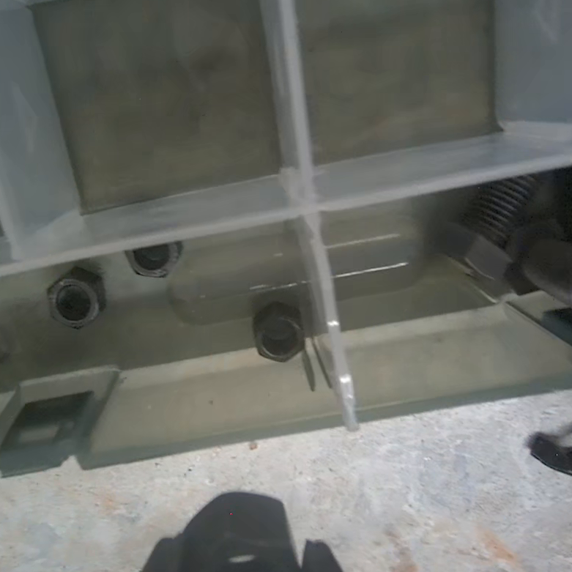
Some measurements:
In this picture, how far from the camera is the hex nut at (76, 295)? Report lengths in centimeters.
Estimated at 18.1 cm.
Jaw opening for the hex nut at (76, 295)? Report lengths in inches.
Approximately 0.9 in.
